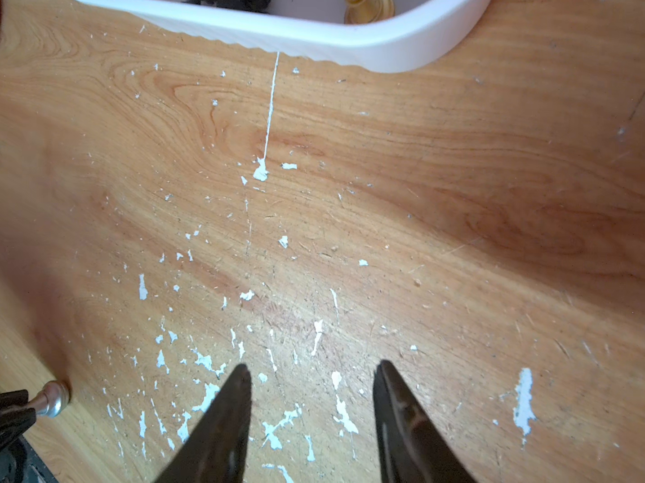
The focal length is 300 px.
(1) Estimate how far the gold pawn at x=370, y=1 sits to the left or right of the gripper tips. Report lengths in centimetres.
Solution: 2.4 centimetres right
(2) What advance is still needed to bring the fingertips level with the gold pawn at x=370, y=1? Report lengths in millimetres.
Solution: 102 millimetres
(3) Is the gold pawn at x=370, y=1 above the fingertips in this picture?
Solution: yes
